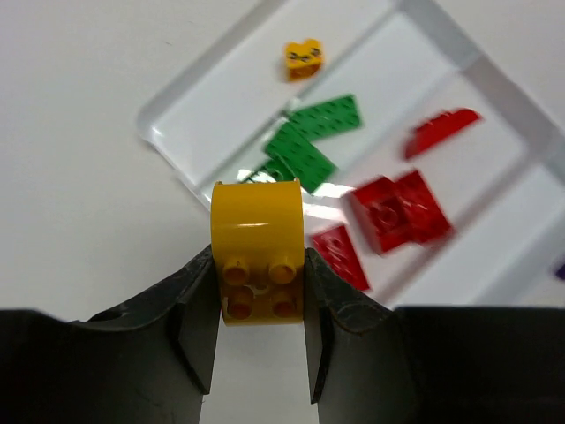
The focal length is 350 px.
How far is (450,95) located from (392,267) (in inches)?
6.71

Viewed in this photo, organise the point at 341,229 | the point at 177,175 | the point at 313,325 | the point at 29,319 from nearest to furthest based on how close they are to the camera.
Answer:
1. the point at 29,319
2. the point at 313,325
3. the point at 341,229
4. the point at 177,175

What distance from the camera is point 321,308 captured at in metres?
0.08

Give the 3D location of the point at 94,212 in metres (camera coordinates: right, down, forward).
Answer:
(-0.170, -0.003, 0.323)

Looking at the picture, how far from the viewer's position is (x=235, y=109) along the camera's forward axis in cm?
32.3

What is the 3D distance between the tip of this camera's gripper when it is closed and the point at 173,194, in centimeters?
20.0

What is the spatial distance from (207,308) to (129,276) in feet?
0.81

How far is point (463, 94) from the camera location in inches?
12.76

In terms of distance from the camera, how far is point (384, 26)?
1.067ft

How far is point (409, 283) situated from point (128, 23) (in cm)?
36.1

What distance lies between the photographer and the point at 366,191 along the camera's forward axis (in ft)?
0.95

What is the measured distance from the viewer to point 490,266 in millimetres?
324

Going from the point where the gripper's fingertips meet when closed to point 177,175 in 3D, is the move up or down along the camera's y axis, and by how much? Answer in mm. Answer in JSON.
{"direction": "up", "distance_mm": 54}

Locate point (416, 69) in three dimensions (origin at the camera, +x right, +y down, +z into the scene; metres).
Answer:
(0.133, -0.138, 0.325)

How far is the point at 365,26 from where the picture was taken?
0.33m

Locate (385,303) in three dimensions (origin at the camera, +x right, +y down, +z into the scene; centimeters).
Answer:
(10.2, 8.2, 32.2)

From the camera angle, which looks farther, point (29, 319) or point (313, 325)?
point (313, 325)

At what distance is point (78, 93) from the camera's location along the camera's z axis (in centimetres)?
32.4

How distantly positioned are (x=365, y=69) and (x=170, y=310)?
0.31m

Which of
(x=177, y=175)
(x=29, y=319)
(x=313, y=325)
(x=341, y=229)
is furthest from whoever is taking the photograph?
(x=177, y=175)

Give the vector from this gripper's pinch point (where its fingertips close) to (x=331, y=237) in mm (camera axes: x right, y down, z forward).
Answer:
(53, 2, 151)

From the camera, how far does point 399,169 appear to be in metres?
0.32

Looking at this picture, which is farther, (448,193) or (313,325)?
(448,193)

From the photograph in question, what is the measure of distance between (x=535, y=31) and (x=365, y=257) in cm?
27.3

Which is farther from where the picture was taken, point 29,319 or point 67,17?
point 67,17

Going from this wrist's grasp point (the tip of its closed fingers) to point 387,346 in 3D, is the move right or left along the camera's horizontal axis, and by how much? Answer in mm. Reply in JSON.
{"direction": "right", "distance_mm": 19}

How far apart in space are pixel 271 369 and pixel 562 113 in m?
0.37
